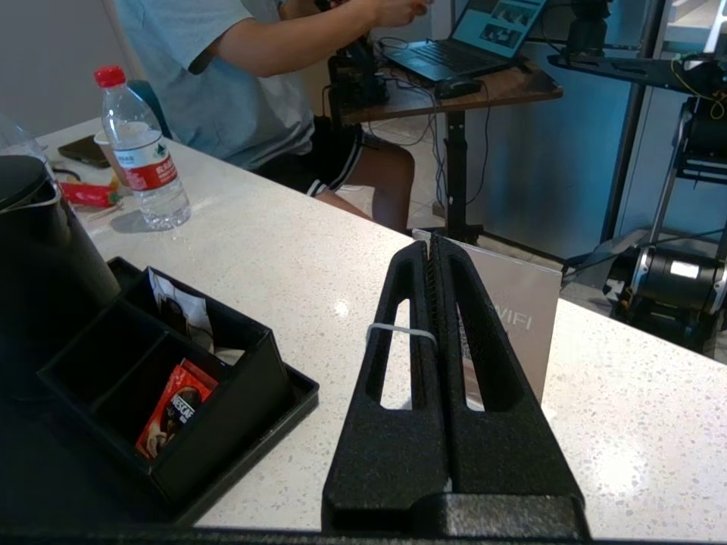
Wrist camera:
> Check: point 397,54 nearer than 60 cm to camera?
no
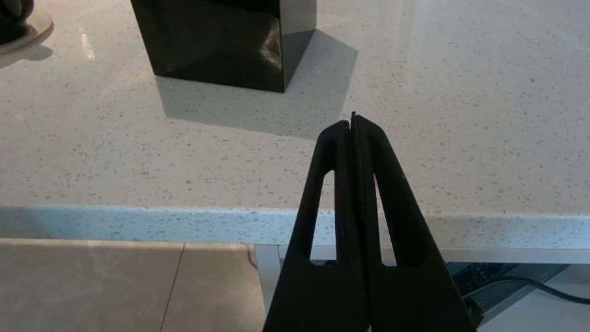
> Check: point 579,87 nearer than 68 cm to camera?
yes
